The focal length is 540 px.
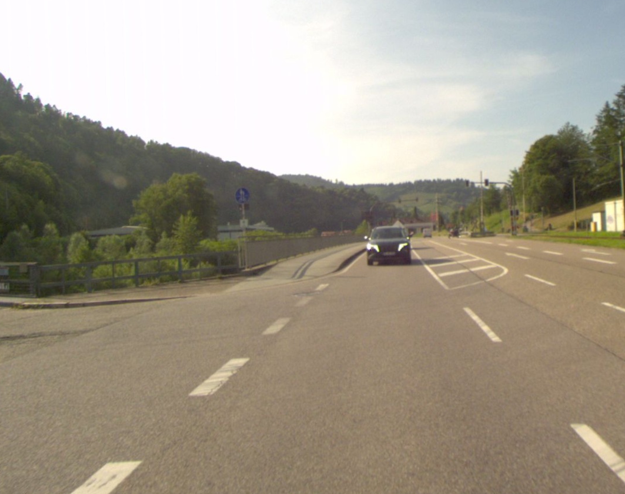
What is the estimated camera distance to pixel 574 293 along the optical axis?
9.57 meters

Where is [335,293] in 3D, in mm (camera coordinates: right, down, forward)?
(769, 1199, 14117)

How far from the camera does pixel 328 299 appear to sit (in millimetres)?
13031

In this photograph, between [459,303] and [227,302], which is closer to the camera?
[459,303]

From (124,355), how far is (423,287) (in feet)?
20.6

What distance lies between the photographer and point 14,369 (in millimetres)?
7979

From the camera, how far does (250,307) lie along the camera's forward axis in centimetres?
1265

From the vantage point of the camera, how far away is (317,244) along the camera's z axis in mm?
36854

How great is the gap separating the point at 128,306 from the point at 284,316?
17.8 ft

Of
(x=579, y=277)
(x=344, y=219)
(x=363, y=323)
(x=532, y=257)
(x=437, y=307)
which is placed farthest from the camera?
(x=344, y=219)

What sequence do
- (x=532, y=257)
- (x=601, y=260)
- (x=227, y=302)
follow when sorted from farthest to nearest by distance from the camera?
1. (x=532, y=257)
2. (x=601, y=260)
3. (x=227, y=302)

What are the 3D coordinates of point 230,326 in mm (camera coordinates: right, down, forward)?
(-1371, 1448, 10152)

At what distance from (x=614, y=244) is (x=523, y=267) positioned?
9898 millimetres

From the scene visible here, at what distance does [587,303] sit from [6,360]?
9.12m

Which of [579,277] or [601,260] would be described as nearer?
[579,277]

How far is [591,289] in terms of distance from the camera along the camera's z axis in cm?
986

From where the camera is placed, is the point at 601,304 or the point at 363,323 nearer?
the point at 601,304

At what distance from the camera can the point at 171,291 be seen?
16.6 m

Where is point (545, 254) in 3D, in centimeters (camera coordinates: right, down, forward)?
(898, 29, 1917)

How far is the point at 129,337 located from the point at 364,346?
14.7 feet

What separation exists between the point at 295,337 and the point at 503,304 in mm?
3505

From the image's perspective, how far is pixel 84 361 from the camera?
815cm

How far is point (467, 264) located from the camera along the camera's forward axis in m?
16.6
